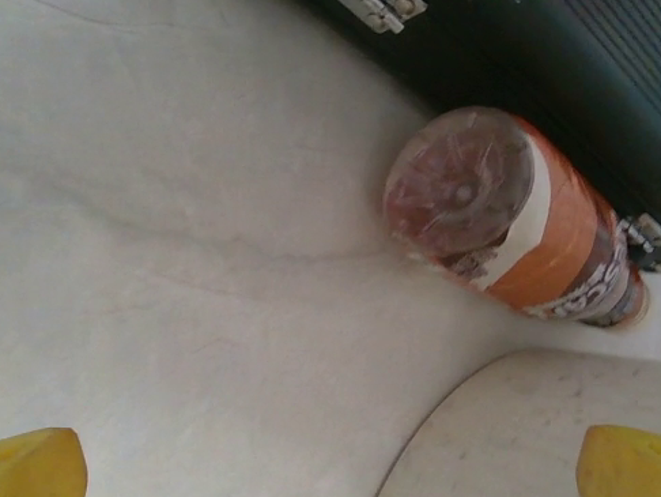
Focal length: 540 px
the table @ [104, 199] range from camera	15 cm
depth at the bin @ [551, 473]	17 cm
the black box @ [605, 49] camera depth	17 cm
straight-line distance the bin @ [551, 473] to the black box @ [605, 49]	14 cm
